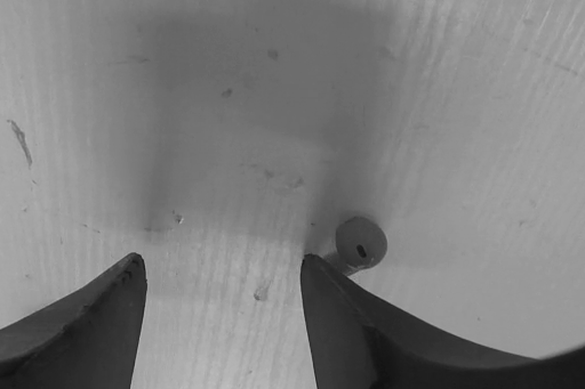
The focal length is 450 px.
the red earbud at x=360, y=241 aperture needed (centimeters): 1.6
